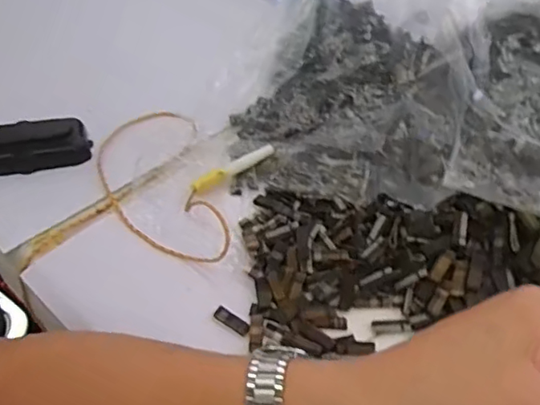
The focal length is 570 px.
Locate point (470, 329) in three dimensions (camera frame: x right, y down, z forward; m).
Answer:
(0.106, 0.067, 0.299)

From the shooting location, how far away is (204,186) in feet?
1.628

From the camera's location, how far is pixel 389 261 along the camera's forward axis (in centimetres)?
44.4

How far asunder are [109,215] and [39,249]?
6.0 cm

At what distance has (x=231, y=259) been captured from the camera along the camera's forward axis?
0.449 m

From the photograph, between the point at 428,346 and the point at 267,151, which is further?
the point at 267,151

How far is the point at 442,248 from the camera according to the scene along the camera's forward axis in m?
0.437

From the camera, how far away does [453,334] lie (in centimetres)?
30.0

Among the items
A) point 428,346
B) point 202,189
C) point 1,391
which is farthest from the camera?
point 202,189

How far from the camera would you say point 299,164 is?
51.5 cm

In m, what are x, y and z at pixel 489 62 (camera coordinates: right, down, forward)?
(0.187, -0.120, 0.484)

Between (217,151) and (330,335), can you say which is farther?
(217,151)

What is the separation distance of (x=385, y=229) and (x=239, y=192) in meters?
0.134

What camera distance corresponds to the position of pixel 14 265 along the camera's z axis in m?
0.455

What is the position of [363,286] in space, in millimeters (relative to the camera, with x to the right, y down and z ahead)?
(72, 65, 437)

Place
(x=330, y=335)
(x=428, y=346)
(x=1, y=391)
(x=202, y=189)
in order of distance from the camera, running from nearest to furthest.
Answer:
(x=428, y=346), (x=1, y=391), (x=330, y=335), (x=202, y=189)

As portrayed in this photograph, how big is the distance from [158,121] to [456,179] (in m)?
0.283

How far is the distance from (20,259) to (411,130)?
341 mm

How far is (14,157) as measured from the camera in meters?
0.507

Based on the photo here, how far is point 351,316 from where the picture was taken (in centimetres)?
42.8

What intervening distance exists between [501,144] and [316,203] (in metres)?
0.159

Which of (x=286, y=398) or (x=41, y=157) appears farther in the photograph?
(x=41, y=157)

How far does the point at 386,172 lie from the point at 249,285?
0.169 m
